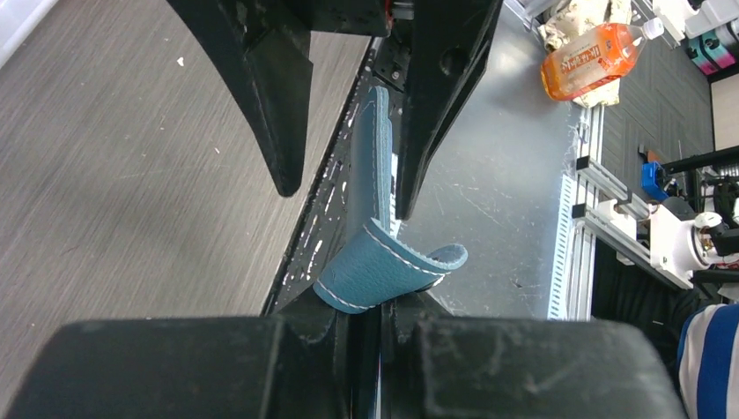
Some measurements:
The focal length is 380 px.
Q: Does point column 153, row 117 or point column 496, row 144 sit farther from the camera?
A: Point column 496, row 144.
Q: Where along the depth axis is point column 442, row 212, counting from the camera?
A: 576 mm.
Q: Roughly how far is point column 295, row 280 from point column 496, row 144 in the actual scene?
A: 435 mm.
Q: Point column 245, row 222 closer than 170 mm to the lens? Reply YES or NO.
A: NO.
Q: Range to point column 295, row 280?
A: 441 mm.
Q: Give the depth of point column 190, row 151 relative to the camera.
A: 409 mm.
